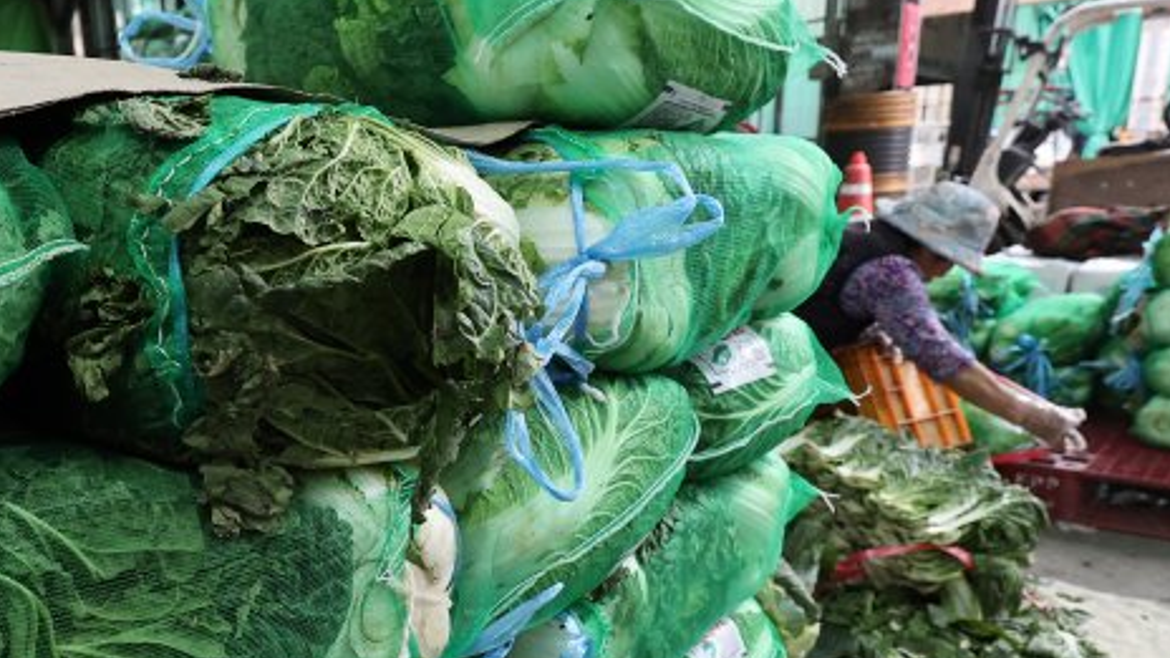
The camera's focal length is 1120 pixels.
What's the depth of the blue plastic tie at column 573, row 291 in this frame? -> 1.15m or so.
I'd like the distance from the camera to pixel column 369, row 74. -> I'd estimate 1.31m.
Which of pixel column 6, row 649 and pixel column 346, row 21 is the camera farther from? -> It would be pixel column 346, row 21.
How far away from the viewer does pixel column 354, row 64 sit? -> Estimated at 1.31m.
